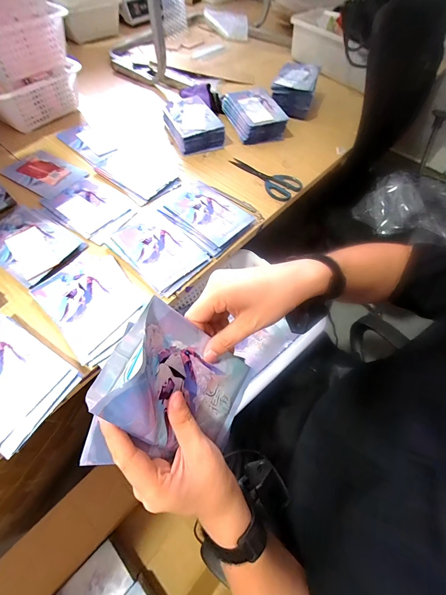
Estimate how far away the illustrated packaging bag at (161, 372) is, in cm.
26.7
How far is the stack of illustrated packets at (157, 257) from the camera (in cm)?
52.9
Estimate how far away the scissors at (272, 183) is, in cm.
67.1
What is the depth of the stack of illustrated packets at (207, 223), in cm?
58.3
